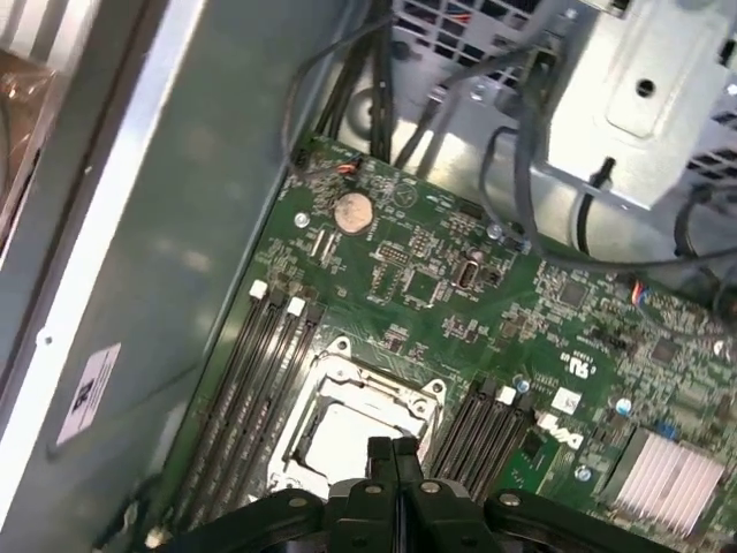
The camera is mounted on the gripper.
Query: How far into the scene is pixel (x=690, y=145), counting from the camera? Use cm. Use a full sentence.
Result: The distance from the camera to pixel (x=690, y=145) is 15.2 cm.
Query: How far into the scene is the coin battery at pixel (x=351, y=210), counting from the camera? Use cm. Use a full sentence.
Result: The distance from the camera to the coin battery at pixel (x=351, y=210) is 23.3 cm.
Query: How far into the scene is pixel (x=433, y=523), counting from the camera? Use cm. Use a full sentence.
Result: The distance from the camera to pixel (x=433, y=523) is 9.5 cm.
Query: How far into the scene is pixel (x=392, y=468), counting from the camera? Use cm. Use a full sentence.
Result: The distance from the camera to pixel (x=392, y=468) is 13.0 cm.
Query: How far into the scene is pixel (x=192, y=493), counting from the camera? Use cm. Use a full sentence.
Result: The distance from the camera to pixel (x=192, y=493) is 25.3 cm.
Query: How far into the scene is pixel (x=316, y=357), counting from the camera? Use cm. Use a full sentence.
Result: The distance from the camera to pixel (x=316, y=357) is 24.3 cm.
